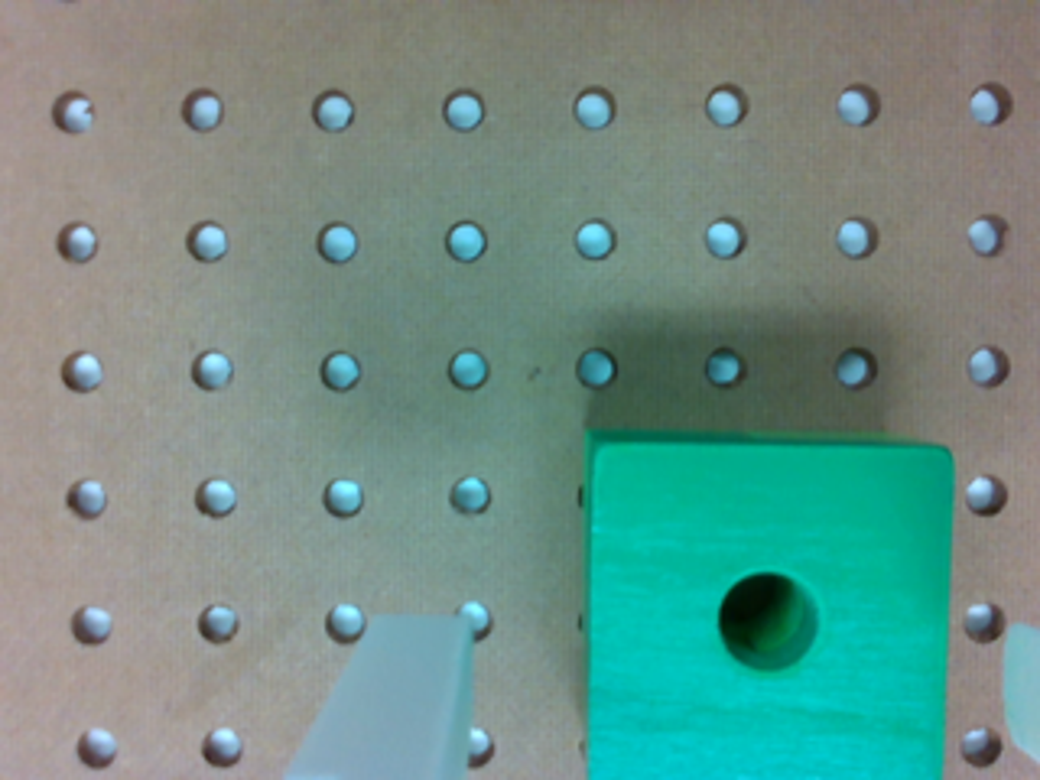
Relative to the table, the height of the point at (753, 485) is 0.03 m.
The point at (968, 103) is 0.00 m above the table.
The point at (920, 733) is 0.03 m above the table.
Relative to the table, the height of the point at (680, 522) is 0.03 m.
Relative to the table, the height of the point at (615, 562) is 0.03 m.
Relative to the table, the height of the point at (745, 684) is 0.03 m.
